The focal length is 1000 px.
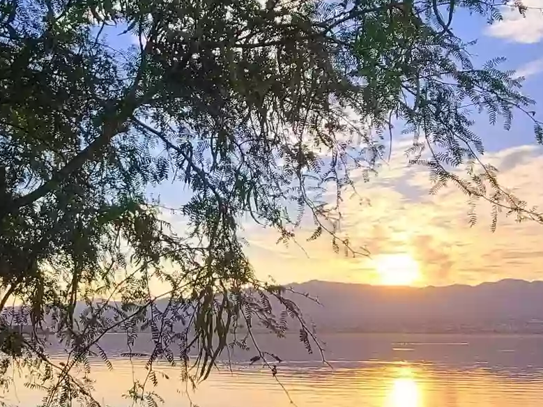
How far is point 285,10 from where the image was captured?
15.0ft

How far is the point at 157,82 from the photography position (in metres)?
4.31

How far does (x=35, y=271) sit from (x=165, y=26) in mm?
1366

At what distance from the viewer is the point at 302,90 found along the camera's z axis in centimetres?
458

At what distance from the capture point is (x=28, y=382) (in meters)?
5.70

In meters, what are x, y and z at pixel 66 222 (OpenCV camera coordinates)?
(-0.89, 0.08, 4.25)

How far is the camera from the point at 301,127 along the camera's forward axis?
4.81 m

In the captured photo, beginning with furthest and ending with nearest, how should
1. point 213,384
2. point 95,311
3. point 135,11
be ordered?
point 213,384, point 95,311, point 135,11

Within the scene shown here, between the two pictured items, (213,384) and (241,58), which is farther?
(213,384)

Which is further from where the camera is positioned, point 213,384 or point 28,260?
point 213,384

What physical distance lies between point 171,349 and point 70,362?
83cm

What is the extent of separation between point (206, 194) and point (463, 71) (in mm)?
1332

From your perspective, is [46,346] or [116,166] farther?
[46,346]

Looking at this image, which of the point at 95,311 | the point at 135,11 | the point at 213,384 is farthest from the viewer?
the point at 213,384

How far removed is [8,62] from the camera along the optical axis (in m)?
4.39

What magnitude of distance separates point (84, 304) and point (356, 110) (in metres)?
1.69

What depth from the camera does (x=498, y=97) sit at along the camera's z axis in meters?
4.65

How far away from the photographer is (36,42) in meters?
4.37

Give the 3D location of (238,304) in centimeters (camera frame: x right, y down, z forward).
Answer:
(-16, 47, 463)

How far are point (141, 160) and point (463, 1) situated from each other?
5.47 ft

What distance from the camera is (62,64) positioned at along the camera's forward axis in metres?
4.39

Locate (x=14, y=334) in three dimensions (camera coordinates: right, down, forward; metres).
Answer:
(-1.40, 0.71, 5.32)

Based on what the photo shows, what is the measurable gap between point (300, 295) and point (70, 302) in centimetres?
115
